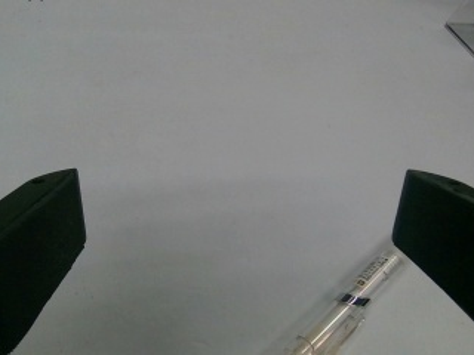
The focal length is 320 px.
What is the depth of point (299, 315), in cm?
14.6
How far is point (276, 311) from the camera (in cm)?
14.5
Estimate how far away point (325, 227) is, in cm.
17.5
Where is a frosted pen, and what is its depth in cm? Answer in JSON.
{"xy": [341, 314], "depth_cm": 14.8}
